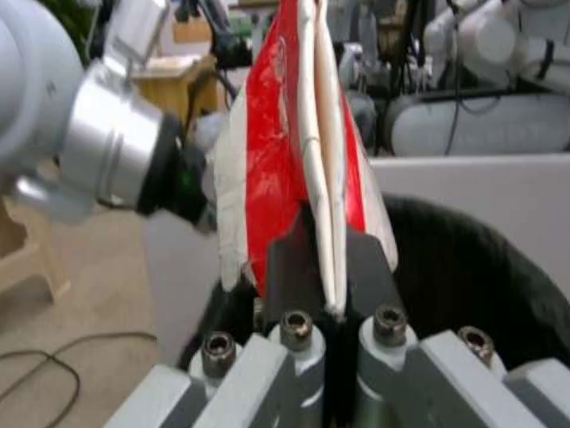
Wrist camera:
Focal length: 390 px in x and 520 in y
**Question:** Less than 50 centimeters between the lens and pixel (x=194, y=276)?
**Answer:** Nope

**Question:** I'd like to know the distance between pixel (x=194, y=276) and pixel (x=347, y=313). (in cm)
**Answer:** 64.3 centimeters

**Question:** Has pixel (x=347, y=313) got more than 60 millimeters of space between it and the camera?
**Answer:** Yep

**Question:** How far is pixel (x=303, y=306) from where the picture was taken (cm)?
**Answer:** 10.1 centimeters

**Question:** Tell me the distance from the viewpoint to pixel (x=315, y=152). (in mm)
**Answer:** 119 millimeters

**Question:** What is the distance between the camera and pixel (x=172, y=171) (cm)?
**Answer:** 30.2 centimeters

